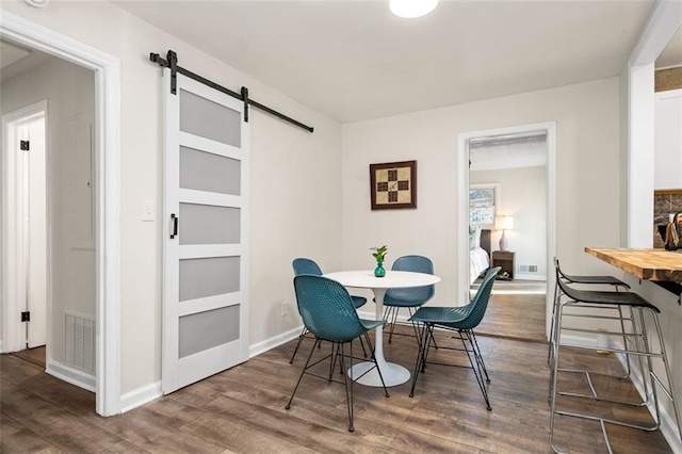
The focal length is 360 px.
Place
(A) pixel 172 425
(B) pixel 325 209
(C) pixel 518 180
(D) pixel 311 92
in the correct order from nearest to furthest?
(A) pixel 172 425, (D) pixel 311 92, (B) pixel 325 209, (C) pixel 518 180

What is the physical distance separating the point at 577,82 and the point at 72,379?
4.85 m

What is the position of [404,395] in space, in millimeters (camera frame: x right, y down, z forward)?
(413, 1101, 2369)

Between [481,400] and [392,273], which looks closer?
[481,400]

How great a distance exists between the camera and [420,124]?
13.7ft

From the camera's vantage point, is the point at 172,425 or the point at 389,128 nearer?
the point at 172,425

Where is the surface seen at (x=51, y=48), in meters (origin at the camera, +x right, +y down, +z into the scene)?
(-1.52, -0.94, 1.91)

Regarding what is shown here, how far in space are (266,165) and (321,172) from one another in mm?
955

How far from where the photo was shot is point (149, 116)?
2.37 m

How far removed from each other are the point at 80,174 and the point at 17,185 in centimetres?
118

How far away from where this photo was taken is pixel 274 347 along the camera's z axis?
134 inches

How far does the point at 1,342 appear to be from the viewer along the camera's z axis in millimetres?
3203

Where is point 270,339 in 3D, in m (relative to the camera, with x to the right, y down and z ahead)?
(-0.66, 1.05, 3.39)

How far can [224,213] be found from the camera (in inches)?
113

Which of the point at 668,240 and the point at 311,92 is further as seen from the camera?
the point at 311,92

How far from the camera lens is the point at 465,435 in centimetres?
191

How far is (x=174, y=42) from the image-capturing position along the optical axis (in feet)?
8.38

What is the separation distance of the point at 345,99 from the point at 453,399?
2.93 m

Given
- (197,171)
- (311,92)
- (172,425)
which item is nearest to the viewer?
(172,425)

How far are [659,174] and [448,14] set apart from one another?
2.09 metres

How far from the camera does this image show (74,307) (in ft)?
8.73

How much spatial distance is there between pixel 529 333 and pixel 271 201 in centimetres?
295

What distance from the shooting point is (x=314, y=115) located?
4152 millimetres
